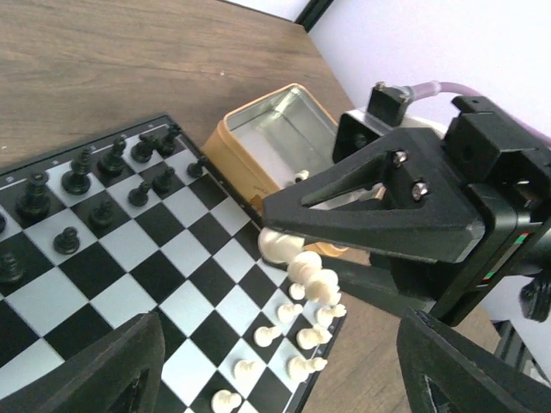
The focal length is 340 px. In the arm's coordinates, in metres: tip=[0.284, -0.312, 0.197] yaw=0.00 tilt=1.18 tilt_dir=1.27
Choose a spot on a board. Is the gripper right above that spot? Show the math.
Board: at (178, 257)
Where the gripper would land: (121, 401)
Offset right in the image ≈ 0.018 m
Offset up in the image ≈ 0.104 m
Image right, in the arm's axes = (cos(yaw), sin(yaw)) = (cos(0.00), sin(0.00)) = (1.000, 0.000)
Image up, in the arm's axes = (-sin(yaw), cos(yaw)) = (0.000, 1.000)
Move = offset right * image right + offset up * image up = 0.018 * (1.000, 0.000) + 0.104 * (0.000, 1.000) = (0.018, 0.104) m
Goal = tip + move = (0.284, -0.312) + (0.018, 0.104) = (0.302, -0.208) m
Length of the move = sqrt(0.018^2 + 0.104^2) = 0.106 m
Lined up (within 0.02 m)? 0.106 >= 0.02, so no
